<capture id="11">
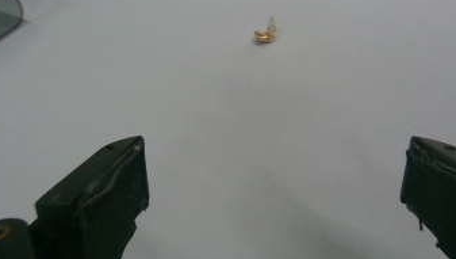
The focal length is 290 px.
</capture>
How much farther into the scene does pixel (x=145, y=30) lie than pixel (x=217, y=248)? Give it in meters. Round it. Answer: 0.10 m.
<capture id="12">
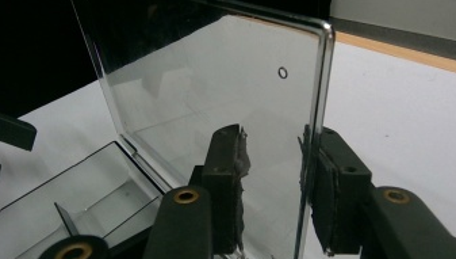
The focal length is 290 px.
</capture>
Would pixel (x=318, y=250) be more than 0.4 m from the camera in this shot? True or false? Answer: False.
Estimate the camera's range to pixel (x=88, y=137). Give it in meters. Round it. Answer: 0.33 m.
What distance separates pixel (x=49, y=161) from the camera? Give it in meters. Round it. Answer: 0.31 m.
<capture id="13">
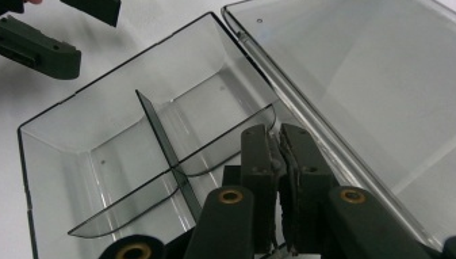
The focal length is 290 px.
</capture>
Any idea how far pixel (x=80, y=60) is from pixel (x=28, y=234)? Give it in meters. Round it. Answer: 0.11 m.
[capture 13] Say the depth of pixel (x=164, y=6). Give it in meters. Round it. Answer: 0.25 m.
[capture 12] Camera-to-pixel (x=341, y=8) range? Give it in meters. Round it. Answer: 1.53 m.
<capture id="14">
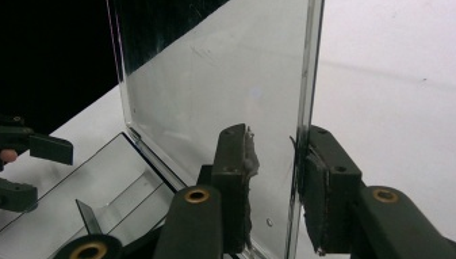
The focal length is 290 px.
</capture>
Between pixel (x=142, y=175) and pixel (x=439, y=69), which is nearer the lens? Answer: Pixel (x=439, y=69).
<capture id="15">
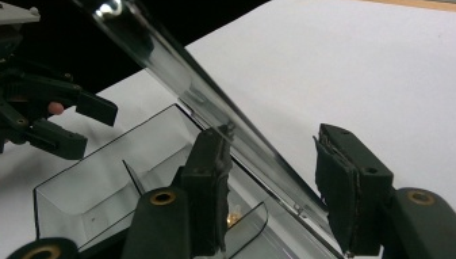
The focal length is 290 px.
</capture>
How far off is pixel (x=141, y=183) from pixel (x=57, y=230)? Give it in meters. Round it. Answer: 0.06 m.
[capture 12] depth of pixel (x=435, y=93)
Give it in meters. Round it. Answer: 0.28 m.
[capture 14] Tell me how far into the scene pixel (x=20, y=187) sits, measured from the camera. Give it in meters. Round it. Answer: 0.24 m.
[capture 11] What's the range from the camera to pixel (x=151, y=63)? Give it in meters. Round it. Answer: 0.20 m.
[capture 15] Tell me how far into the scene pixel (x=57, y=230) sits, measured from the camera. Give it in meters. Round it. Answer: 0.21 m.
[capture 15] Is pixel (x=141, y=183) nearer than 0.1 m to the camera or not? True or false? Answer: False.
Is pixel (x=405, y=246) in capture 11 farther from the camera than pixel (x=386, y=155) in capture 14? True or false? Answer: False.
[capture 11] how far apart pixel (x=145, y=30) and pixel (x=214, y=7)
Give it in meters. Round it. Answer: 0.06 m.
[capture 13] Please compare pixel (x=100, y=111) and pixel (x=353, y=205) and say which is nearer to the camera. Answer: Pixel (x=353, y=205).
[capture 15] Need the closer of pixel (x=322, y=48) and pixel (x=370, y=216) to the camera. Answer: Pixel (x=370, y=216).
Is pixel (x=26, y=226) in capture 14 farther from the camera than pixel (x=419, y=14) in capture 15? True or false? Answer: False.
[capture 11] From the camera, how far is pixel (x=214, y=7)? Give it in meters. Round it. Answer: 0.23 m.
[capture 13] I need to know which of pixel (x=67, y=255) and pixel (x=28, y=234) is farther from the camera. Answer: Pixel (x=28, y=234).
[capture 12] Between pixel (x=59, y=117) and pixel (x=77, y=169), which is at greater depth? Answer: Pixel (x=59, y=117).
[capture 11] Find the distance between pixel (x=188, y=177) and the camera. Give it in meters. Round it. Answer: 0.15 m.
